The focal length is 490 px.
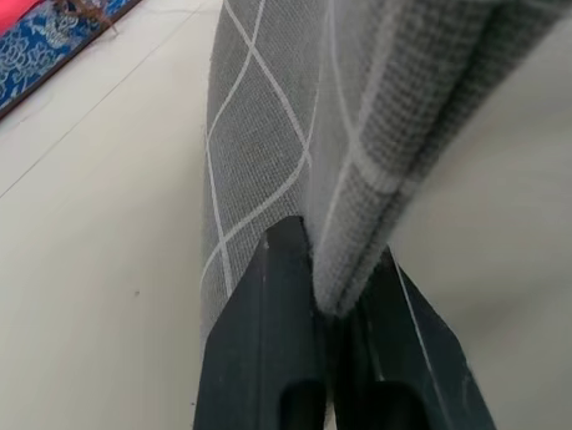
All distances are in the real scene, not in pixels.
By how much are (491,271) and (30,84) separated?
326 millimetres

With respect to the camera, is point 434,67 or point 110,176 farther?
point 110,176

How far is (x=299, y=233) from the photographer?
0.078m

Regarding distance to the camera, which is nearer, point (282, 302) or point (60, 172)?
point (282, 302)

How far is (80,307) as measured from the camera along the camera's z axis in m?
0.175

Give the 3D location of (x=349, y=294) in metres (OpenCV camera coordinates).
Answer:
(0.008, 0.010, 0.064)

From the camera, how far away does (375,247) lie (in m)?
0.062

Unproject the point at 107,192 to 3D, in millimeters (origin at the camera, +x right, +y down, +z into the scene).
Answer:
(-82, -10, 223)

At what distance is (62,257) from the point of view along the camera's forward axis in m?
0.201

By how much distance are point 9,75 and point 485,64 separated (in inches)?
14.07

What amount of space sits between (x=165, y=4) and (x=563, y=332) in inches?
14.20

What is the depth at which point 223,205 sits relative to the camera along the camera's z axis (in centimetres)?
12.7

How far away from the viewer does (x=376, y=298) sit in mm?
65

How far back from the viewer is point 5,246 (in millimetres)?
224

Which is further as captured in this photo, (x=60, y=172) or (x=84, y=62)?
(x=84, y=62)

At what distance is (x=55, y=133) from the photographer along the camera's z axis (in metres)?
0.288

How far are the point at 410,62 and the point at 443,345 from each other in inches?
1.36
